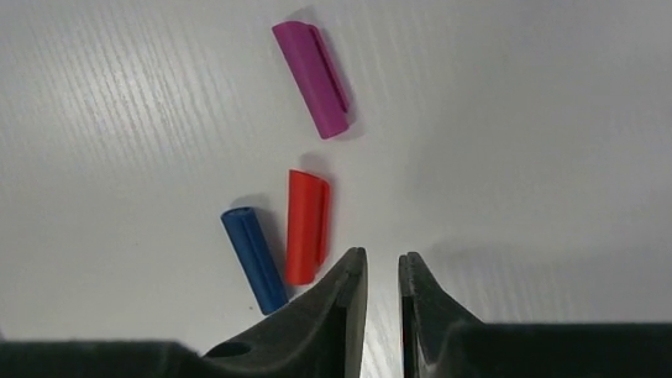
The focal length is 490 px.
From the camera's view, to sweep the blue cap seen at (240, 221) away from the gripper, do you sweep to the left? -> yes
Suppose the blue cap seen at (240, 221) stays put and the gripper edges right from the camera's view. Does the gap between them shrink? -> no
